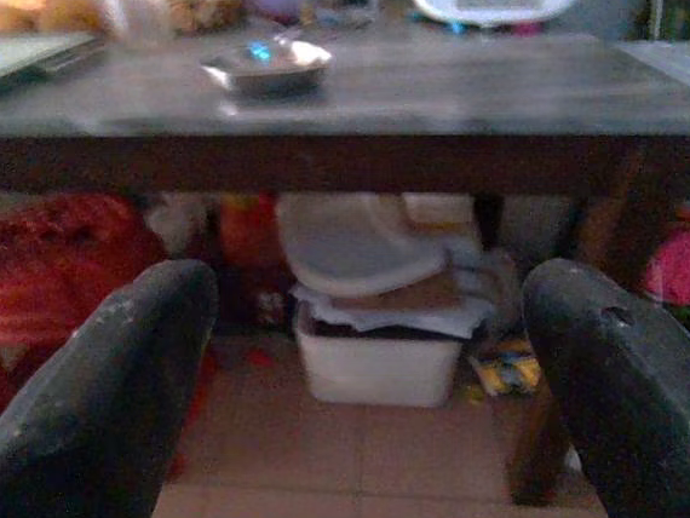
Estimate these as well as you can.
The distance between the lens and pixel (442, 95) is 47.7 centimetres.
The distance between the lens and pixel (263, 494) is 86.9 centimetres.
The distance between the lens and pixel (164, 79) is 53.8 centimetres.
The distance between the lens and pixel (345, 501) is 85.8 centimetres.
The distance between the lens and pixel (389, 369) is 93.7 centimetres.
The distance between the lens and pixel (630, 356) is 6.8 centimetres.
